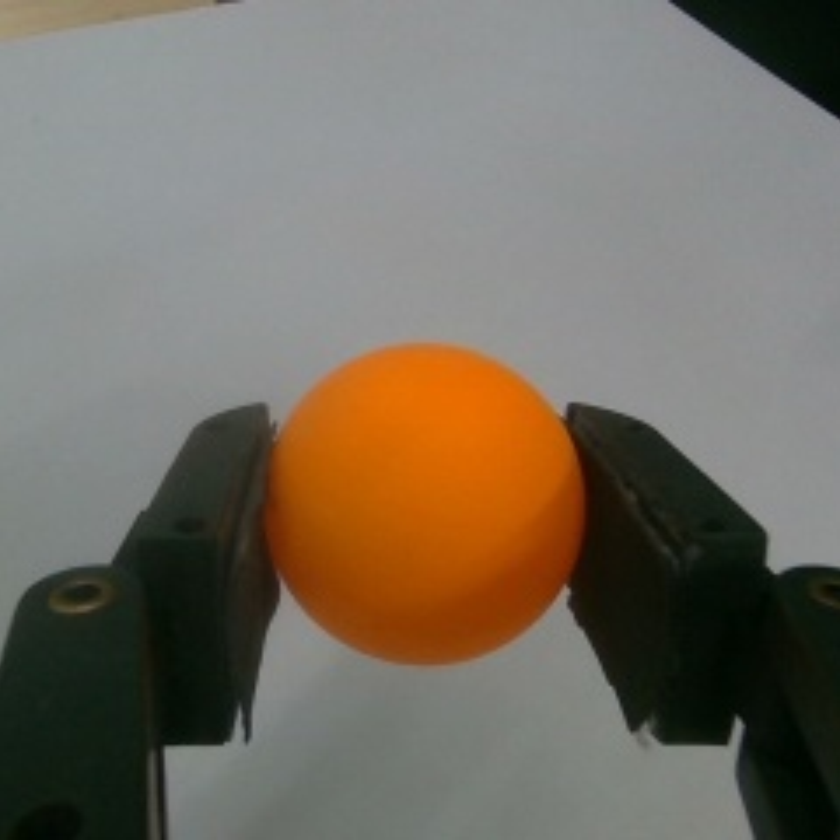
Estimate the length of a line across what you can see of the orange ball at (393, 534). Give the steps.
Physical span: about 3.5 cm
Edge pixels: (312, 616), (535, 394)
Span in pixels = sqrt((535 - 312)^2 + (616 - 394)^2) = 315 px
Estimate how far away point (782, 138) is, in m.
0.404
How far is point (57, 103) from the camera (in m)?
0.273
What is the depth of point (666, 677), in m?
0.071
